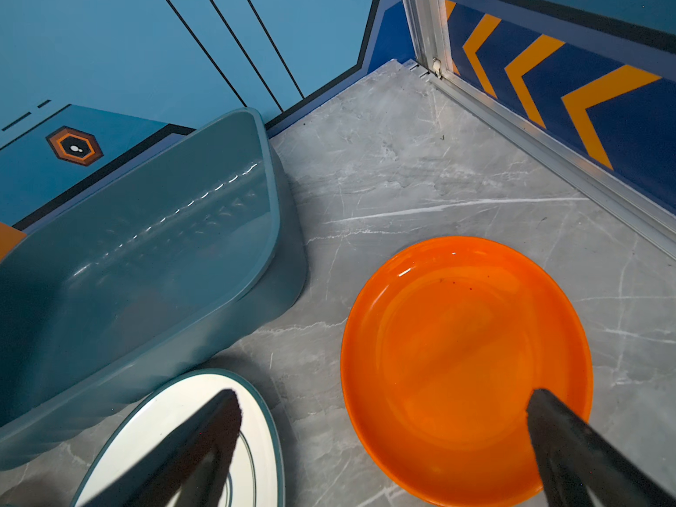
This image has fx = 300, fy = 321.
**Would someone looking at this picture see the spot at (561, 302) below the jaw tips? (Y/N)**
N

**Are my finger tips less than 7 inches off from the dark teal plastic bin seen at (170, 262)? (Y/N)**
N

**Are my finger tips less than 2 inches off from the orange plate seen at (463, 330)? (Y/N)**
N

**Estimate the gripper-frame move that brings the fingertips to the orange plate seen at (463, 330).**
right by 2.3 inches, down by 2.2 inches, forward by 3.5 inches

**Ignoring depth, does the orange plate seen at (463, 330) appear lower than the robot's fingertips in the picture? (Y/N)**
N

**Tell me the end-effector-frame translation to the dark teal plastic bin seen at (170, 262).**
left by 9.5 inches, down by 3.7 inches, forward by 9.2 inches

